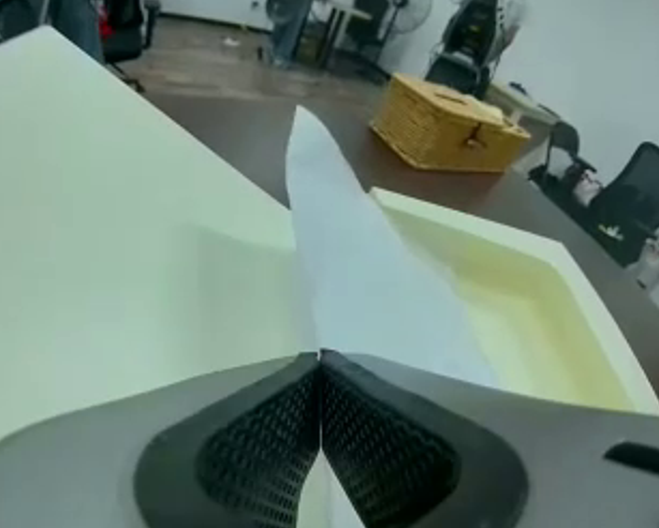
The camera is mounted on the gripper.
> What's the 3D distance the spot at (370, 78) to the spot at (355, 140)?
386.0 centimeters
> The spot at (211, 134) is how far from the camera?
33.3 centimeters
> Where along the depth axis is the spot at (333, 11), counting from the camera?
288.3 centimeters
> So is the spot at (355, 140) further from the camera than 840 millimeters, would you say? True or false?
False
